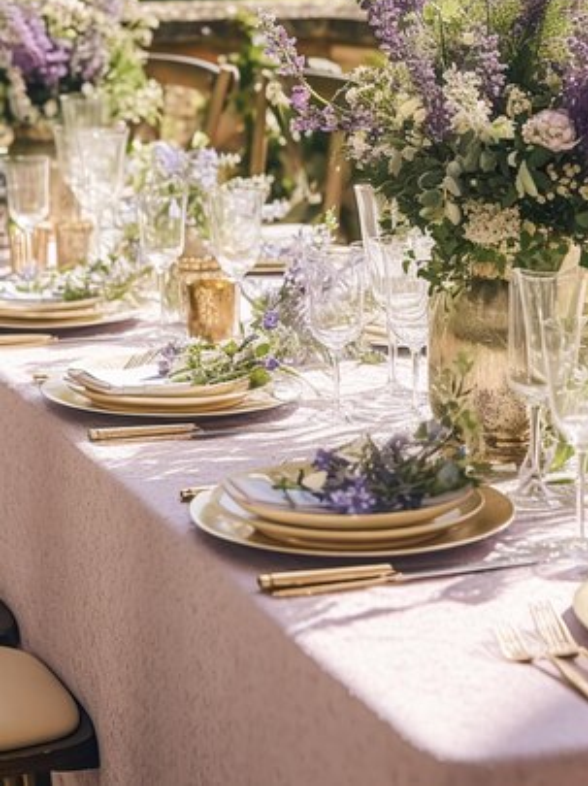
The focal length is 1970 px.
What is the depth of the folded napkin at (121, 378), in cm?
227.1
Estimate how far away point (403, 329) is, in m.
2.189
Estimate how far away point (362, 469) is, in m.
1.801
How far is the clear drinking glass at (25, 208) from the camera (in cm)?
296.5
